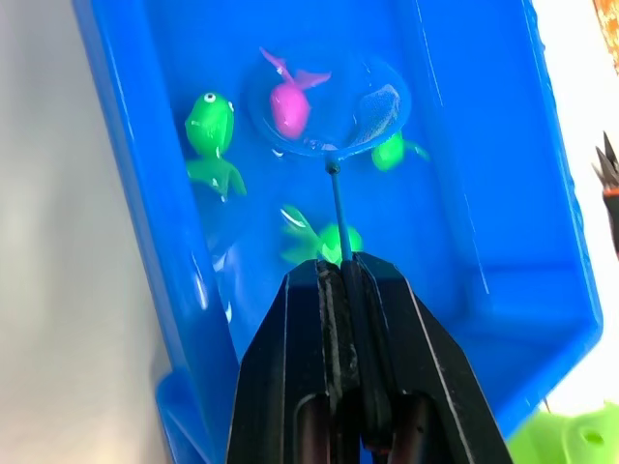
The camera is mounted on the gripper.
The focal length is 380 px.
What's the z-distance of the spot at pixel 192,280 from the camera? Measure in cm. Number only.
9.1
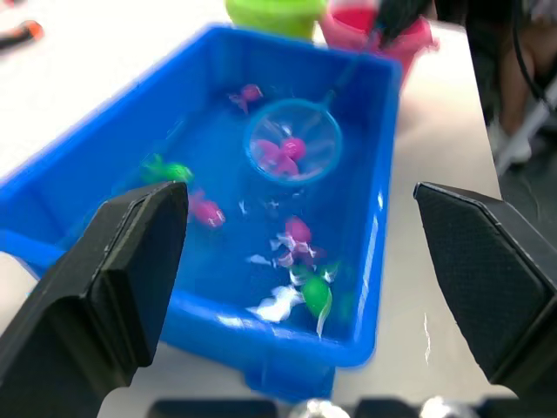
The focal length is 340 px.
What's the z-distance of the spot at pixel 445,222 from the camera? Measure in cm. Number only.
8.3
